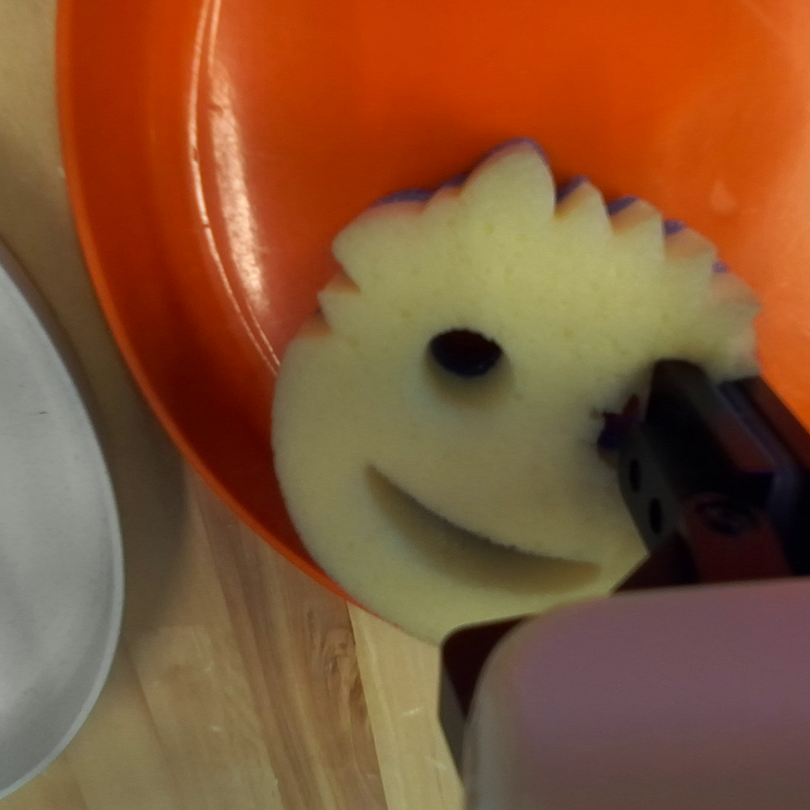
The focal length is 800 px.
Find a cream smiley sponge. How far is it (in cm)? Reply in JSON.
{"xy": [508, 299], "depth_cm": 15.0}
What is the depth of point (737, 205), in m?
0.17
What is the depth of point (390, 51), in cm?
16.8
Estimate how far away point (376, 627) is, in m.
0.23
